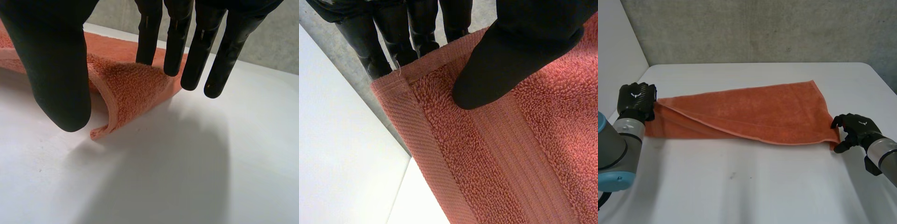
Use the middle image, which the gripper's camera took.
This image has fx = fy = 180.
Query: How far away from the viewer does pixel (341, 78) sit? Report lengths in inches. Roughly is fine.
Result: about 24 in
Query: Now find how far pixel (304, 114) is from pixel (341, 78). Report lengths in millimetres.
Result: about 265 mm
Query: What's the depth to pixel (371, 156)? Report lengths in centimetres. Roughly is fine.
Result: about 47 cm
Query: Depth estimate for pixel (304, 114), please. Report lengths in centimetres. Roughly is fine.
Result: about 37 cm
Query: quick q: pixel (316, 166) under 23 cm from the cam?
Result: no
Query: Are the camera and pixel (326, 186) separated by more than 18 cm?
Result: yes
